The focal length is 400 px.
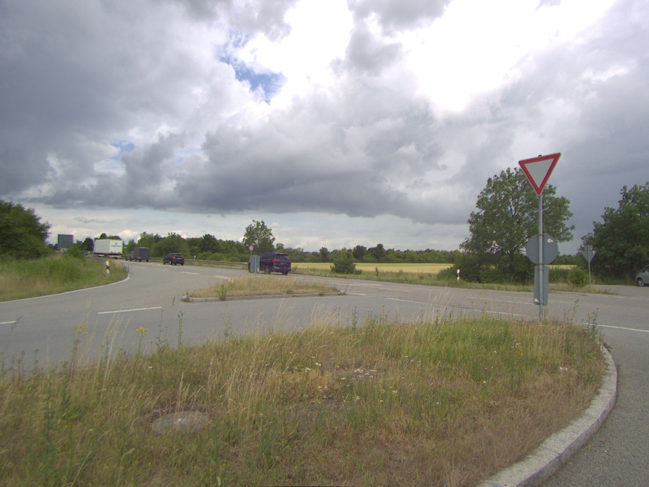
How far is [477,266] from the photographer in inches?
1267

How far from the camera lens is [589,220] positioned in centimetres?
4043

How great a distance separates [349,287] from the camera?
17.0m

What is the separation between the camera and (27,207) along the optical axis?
115 ft

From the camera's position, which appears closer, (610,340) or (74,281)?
(610,340)

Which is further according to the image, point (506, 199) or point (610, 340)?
point (506, 199)

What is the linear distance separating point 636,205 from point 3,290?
47634 millimetres

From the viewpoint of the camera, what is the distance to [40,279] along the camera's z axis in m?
17.6

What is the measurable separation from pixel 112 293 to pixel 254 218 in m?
43.4

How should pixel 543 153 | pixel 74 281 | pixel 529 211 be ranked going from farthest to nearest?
pixel 529 211 > pixel 74 281 > pixel 543 153

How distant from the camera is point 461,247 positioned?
1315 inches

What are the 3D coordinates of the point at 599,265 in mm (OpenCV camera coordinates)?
(26728, 2102, 39844)

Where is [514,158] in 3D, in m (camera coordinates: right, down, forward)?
(3.90, -1.68, 8.38)

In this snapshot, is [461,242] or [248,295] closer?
[248,295]

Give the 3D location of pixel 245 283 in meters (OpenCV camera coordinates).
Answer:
(-2.82, 1.36, 14.06)

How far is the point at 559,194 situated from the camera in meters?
30.4

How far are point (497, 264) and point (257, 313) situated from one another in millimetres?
26685

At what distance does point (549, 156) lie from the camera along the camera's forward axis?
25.5 feet

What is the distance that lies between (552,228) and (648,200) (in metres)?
16.7

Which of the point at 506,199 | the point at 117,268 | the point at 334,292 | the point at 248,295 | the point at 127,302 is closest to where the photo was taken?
the point at 127,302

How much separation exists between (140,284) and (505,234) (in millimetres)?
23746

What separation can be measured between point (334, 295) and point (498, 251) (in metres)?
23.0

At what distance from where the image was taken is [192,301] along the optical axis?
36.8 feet
